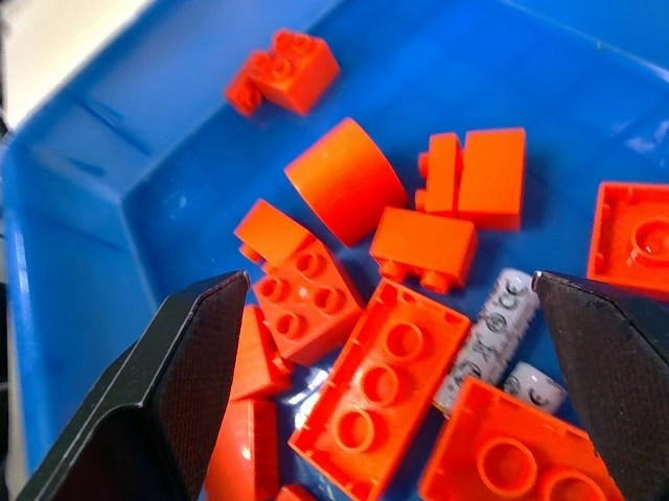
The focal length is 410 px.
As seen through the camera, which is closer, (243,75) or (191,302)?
(191,302)

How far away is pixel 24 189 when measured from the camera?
180 millimetres

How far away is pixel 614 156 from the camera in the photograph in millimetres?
133

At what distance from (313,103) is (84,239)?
0.121 meters

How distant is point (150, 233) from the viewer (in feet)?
0.667

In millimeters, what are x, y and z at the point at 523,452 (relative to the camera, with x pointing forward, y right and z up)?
(98, 46, -49)

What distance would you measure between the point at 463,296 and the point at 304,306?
0.052 meters

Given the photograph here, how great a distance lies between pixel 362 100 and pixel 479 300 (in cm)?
10.7

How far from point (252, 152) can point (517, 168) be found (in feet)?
0.400

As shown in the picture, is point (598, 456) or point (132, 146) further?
point (132, 146)

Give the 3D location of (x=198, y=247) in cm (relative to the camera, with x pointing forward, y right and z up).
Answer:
(19.2, -6.2, 0.1)

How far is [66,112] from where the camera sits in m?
0.195

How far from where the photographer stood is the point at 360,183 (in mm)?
143

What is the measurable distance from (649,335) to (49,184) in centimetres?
22.8

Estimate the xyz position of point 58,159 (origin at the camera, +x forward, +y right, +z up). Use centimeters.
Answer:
(20.2, -13.5, 4.5)

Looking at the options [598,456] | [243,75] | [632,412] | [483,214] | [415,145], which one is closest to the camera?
[632,412]

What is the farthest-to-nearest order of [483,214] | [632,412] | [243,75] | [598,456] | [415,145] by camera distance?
[243,75] → [415,145] → [483,214] → [598,456] → [632,412]

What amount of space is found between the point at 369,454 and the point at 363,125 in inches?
5.17

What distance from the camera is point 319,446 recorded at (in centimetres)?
12.2

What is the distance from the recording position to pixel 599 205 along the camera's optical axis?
0.120m

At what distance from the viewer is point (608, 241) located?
0.118 meters

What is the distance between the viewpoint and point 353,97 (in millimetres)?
192

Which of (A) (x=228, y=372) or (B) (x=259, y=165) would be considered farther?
(B) (x=259, y=165)
